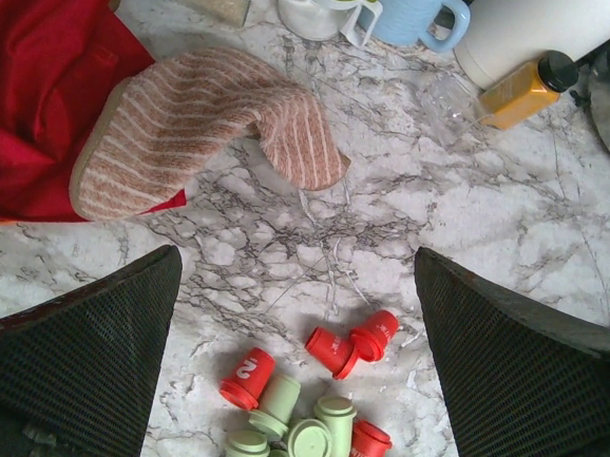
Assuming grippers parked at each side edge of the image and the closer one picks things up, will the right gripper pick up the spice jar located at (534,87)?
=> yes
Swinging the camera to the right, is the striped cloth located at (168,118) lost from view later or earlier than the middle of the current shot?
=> earlier
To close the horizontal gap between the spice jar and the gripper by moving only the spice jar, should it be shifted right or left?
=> left
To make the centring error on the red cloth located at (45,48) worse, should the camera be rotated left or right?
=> right
